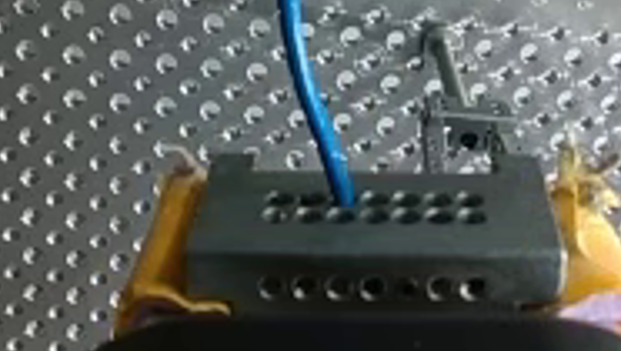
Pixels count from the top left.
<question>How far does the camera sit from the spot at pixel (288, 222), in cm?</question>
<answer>11.7</answer>
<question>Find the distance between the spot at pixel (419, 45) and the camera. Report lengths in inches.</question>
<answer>17.2</answer>
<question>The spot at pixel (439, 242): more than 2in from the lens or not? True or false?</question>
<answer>True</answer>
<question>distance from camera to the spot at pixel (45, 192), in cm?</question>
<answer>47.0</answer>
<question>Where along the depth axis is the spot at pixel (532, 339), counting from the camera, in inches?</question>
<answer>3.3</answer>
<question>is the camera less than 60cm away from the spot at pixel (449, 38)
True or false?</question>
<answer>True</answer>
